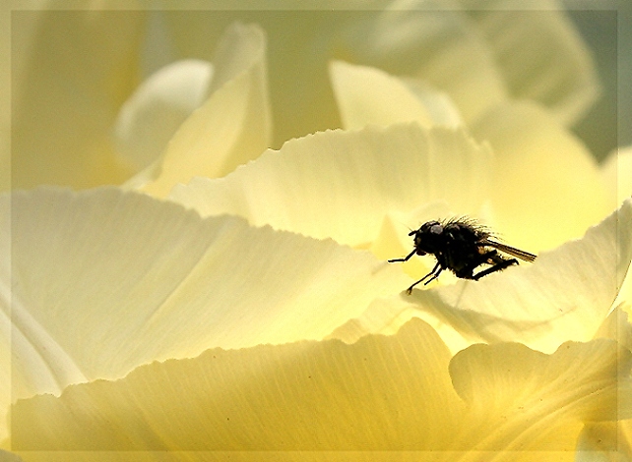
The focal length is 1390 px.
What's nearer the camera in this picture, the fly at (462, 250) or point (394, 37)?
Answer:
the fly at (462, 250)
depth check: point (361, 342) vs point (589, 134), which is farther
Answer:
point (589, 134)
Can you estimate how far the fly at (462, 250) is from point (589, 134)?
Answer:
4.0 cm
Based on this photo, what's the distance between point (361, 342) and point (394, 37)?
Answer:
5.6 cm
